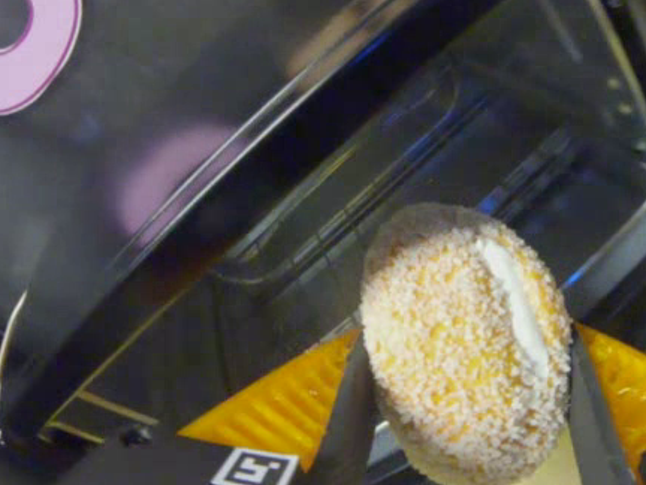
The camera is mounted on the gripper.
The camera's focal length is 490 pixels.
Prompt: Can you tell how far point (x=253, y=413) is from the camera?
Response: From where the picture was taken, point (x=253, y=413) is about 0.104 metres away.

Prompt: Point (x=612, y=351) is it farther from camera than point (x=93, y=130)? Yes or no?
Response: No.

Prompt: What's the camera depth reading for point (x=193, y=21)?
Response: By my estimate, point (x=193, y=21) is 0.508 metres from the camera.

Prompt: What's the distance from my viewpoint to point (x=549, y=478)?
Response: In this image, the depth of point (x=549, y=478) is roughly 0.190 metres.

Prompt: camera to point (x=391, y=339) distance pls
Response: In camera coordinates, point (x=391, y=339) has a depth of 0.123 metres.

